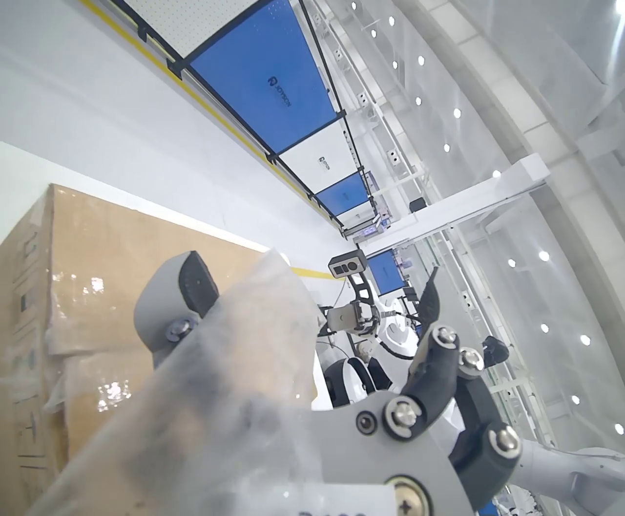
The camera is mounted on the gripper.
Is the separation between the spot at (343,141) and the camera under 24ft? yes
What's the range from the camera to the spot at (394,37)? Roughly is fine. approx. 18ft
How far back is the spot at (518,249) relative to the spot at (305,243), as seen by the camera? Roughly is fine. approx. 8ft
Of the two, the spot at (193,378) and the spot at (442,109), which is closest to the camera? the spot at (193,378)
